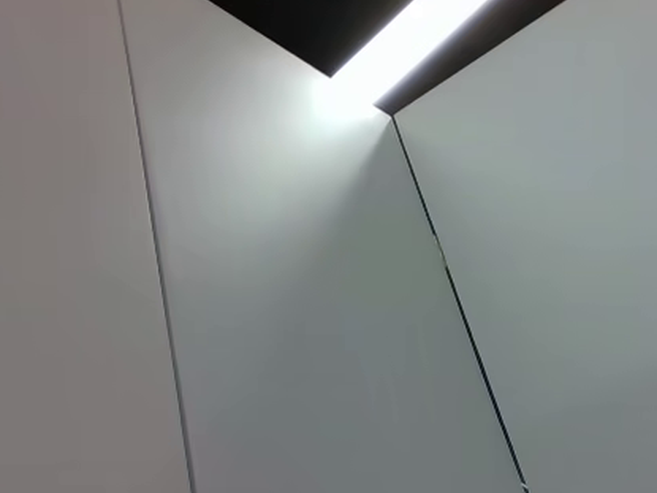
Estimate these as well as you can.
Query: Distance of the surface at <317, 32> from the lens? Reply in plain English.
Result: Looking through the camera, the surface at <317, 32> is about 104.1 in away.
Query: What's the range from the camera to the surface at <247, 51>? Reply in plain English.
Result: The camera depth at the surface at <247, 51> is 35.8 in.
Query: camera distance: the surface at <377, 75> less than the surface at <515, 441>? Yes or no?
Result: No.
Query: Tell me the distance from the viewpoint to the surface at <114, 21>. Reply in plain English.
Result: Along the camera's viewing axis, the surface at <114, 21> is 28.7 in out.
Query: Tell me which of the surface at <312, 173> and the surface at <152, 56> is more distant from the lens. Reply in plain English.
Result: Of the surface at <312, 173> and the surface at <152, 56>, the camera is farther from the surface at <312, 173>.
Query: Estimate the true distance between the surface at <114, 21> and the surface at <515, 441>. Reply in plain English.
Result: Straight-line distance, the surface at <114, 21> to the surface at <515, 441>: 21.4 in.
